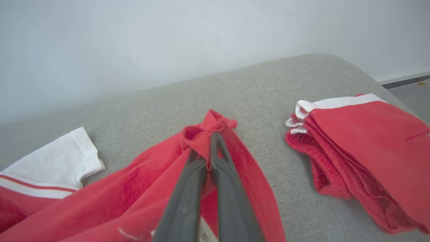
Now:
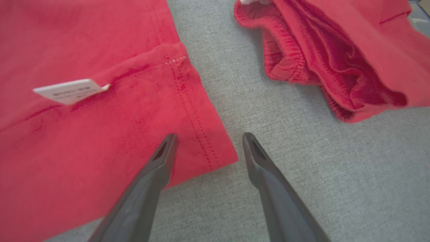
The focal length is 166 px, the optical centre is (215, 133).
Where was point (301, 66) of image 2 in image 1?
[344, 189]
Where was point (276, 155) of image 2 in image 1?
out of view
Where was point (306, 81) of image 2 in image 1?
[349, 198]
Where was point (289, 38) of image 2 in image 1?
[332, 169]
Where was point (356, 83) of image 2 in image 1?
[388, 207]
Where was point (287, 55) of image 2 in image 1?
[332, 183]
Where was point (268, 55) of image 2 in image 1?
[316, 175]
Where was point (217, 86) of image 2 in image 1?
[277, 194]
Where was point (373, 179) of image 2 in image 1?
out of view
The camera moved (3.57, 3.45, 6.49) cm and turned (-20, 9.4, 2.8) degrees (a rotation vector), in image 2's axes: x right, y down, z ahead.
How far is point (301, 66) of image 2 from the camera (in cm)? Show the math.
Same point in image 1: (344, 189)
Lens distortion: small
Corrected for the turn = (344, 189) rotated by (20, -9.4, -2.8) degrees = (301, 122)
Shift in y = 122 − 66 = 56 px
Pixels from centre = 122 − 133 = -11 px
Depth = (focal length × move down − pixels from centre × move ahead) ÷ shift = (166 × 3.45 − (-11) × 6.49) ÷ 56 = (572.7 − (-71.39)) ÷ 56 = 644.09 ÷ 56 = 11.5 cm
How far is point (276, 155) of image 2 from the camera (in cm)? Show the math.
Same point in image 1: out of view, so can't triangulate
Depth by eye ≈ 12.1 cm
